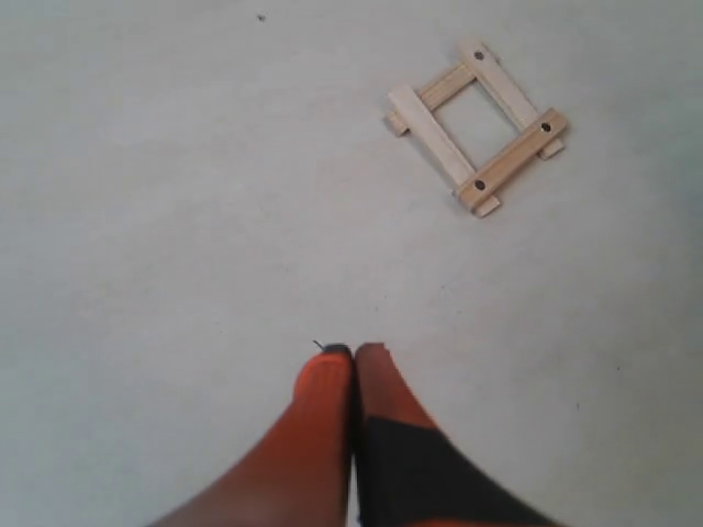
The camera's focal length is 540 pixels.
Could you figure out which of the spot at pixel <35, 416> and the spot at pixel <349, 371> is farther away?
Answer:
The spot at pixel <35, 416>.
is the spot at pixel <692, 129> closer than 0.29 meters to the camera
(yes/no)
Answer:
No.
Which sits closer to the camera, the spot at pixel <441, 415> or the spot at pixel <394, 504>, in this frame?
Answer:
The spot at pixel <394, 504>.
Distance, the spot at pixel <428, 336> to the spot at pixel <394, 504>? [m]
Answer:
0.281 meters.
